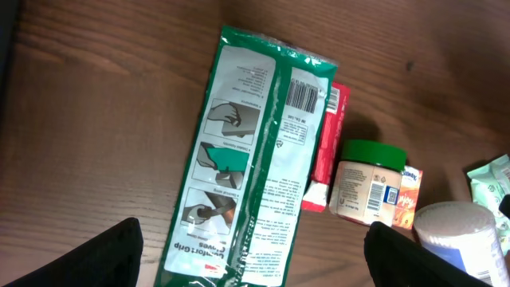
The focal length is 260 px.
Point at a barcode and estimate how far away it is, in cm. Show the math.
Location: (301, 96)
Opposite edges: (298, 108), (306, 83)
Span in the image = √((306 − 298)² + (108 − 83)²) = 26 px
Real span ≈ 2.9 cm
Depth = focal length × real span / span in the image = 260 × 2.9 / 26 = 29.0 cm
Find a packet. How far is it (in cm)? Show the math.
Location: (227, 249)
Opposite edges: (190, 155), (305, 186)
Span in the image = √((305 − 190)² + (186 − 155)²) = 119 px
Real span ≈ 13.1 cm
Depth = focal length × real span / span in the image = 260 × 13.1 / 119 = 28.6 cm
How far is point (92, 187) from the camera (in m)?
0.25
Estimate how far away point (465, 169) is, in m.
0.37
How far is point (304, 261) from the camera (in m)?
0.30
